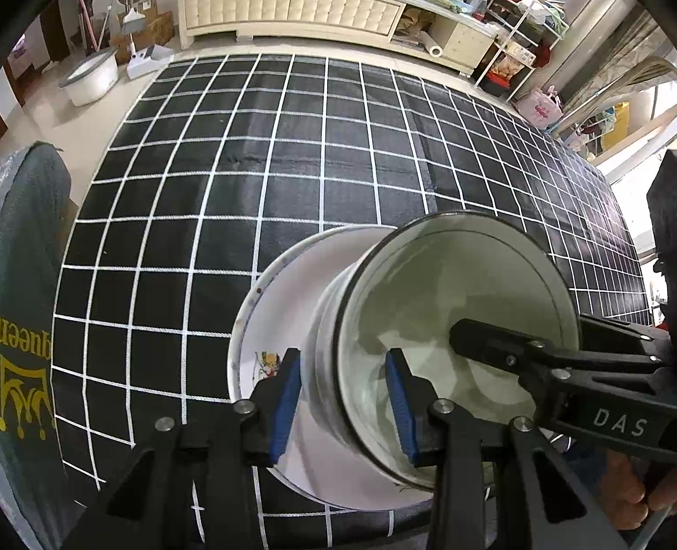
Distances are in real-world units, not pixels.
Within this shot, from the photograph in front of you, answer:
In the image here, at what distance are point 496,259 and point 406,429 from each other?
80 mm

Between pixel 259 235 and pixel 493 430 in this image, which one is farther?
pixel 259 235

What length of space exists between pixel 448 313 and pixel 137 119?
37.7 cm

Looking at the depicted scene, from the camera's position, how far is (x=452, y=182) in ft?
0.893

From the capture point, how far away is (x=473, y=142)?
313 mm

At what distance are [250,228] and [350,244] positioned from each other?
0.088 metres

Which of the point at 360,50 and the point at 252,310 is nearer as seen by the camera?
the point at 252,310

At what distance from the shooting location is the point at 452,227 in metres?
0.097

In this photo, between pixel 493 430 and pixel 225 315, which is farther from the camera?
pixel 225 315

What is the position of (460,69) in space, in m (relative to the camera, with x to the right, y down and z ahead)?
(0.757, -1.310, 1.216)

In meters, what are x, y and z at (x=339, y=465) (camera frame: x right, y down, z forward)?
(0.000, 0.108, 0.127)

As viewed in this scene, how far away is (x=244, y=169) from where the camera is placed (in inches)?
8.81

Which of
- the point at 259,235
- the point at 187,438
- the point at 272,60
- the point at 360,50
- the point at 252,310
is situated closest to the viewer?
the point at 187,438

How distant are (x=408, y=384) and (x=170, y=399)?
0.167m

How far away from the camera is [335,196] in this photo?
0.232 m

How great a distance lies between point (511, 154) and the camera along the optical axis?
333 mm

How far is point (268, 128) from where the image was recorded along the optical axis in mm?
245

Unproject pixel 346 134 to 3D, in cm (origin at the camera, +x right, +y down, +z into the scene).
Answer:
(0.8, -15.0, 26.3)

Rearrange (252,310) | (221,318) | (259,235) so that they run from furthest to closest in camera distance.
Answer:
(259,235) → (221,318) → (252,310)

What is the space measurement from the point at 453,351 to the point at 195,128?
1.003ft

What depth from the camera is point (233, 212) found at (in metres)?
0.208

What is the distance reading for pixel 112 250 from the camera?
17.4 cm

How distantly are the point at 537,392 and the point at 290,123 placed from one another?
29.8 cm
